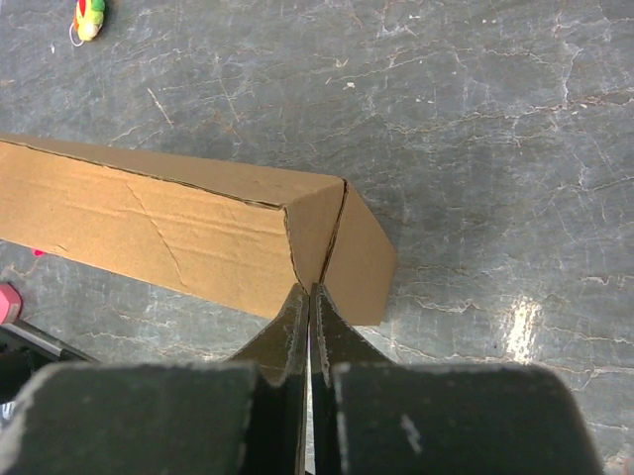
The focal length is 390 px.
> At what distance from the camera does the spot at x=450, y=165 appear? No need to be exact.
~31 centimetres.
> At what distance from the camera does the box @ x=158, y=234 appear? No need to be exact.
~19 centimetres.
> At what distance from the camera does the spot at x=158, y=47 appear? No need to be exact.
~45 centimetres.
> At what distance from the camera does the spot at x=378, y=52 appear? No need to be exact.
~34 centimetres.
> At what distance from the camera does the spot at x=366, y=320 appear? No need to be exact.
~28 centimetres.
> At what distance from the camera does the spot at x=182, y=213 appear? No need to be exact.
~18 centimetres.
